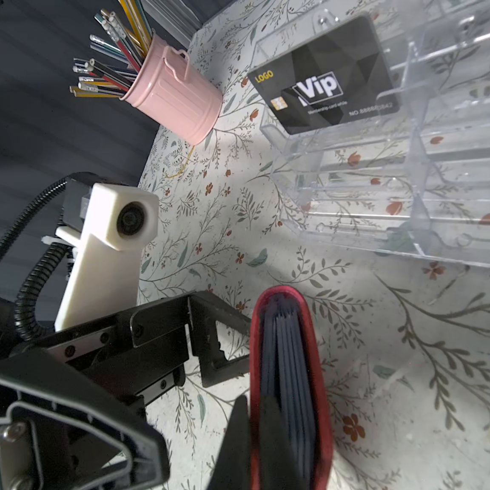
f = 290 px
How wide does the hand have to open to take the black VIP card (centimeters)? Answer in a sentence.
The black VIP card is roughly 5.0 cm across.
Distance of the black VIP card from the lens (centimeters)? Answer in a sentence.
Along the camera's viewing axis, the black VIP card is 17.1 cm out.
